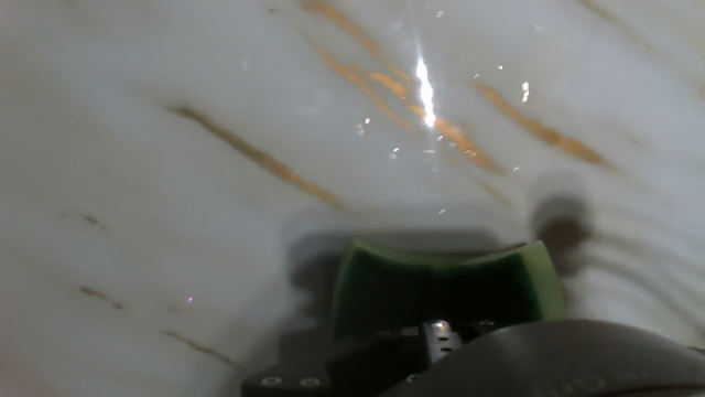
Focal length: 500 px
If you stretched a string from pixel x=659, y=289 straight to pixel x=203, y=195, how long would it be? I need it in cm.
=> 21.9 centimeters.
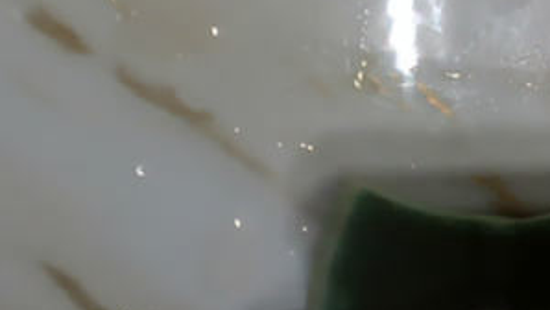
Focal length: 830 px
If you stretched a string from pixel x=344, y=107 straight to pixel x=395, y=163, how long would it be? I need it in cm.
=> 2.1 centimeters.
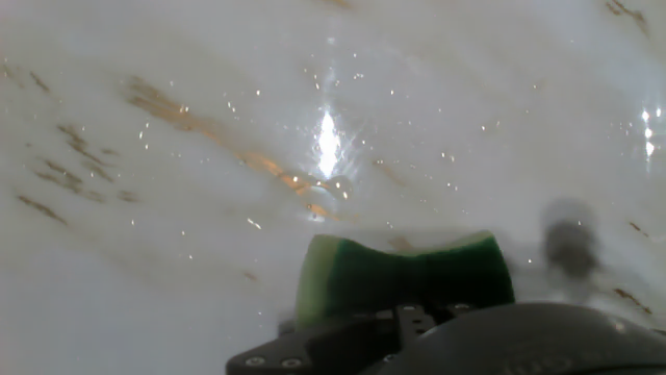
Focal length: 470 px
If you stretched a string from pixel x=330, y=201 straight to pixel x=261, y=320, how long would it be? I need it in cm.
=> 6.8 centimeters.
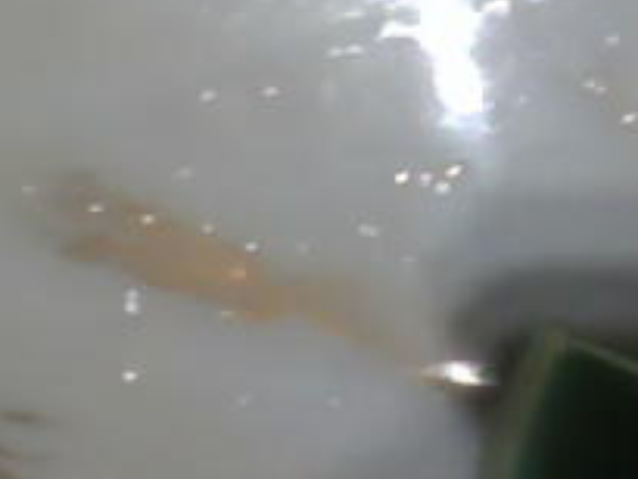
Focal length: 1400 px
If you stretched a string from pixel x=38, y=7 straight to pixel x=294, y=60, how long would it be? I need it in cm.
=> 4.0 centimeters.
